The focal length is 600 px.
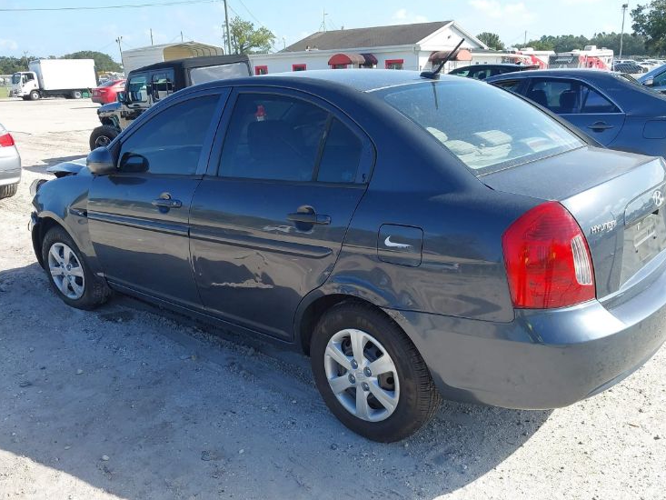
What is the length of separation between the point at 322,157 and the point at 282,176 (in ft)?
0.90

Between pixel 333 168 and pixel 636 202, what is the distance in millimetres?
1415

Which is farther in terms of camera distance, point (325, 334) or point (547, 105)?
point (547, 105)

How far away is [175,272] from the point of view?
12.5 ft

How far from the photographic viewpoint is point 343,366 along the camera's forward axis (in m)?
2.99

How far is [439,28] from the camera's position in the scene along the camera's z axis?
4052 centimetres

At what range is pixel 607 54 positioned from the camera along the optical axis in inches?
1577

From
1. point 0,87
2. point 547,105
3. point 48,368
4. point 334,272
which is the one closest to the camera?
point 334,272

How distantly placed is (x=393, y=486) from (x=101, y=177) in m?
2.99

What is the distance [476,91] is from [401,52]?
122ft

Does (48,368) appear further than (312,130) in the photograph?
Yes

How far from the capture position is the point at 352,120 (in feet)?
9.58

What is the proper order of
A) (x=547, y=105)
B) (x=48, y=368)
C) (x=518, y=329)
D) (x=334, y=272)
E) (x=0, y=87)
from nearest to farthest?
(x=518, y=329) → (x=334, y=272) → (x=48, y=368) → (x=547, y=105) → (x=0, y=87)

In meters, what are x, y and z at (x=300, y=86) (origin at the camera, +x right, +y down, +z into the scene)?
(-0.17, -0.87, 3.21)

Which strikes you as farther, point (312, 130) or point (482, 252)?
point (312, 130)

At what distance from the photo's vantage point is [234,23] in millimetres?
64890

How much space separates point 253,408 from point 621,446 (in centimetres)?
192

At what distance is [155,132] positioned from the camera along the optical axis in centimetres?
402

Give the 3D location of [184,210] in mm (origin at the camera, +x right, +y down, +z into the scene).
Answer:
(-882, -235, 3589)

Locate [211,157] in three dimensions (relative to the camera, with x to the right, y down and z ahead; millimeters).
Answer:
(-714, -540, 3538)

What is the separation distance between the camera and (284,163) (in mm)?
3195

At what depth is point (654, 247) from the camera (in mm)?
2903

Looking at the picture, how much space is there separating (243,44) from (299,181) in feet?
215
